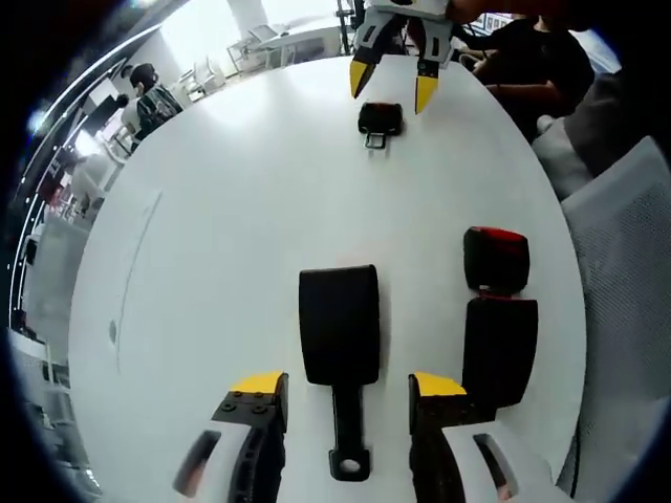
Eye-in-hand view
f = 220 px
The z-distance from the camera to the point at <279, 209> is 8.0 in.
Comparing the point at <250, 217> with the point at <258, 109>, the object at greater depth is the point at <258, 109>.
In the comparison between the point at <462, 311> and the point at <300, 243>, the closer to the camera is the point at <462, 311>.
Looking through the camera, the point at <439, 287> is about 6.2 in away.
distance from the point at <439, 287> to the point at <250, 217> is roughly 7.4 in
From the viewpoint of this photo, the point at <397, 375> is 5.6 in away.
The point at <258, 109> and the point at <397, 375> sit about 17.0 in from each other.
